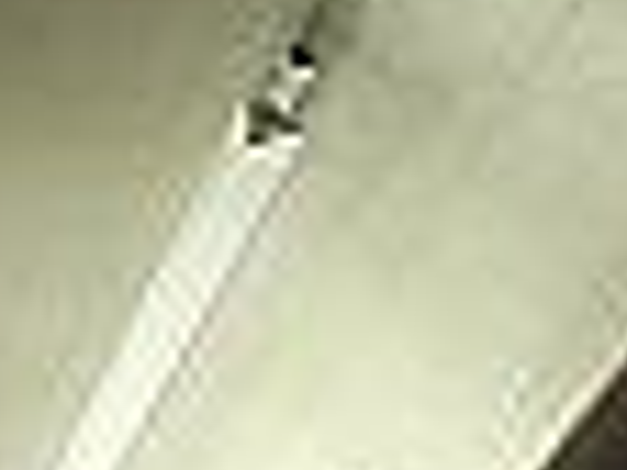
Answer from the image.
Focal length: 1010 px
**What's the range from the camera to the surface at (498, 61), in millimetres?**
799

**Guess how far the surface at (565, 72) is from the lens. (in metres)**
0.773

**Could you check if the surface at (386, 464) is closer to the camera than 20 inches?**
No.

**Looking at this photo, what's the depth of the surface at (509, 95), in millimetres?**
803

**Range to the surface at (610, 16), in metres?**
0.738

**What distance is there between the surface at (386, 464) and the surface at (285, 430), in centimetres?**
11.6

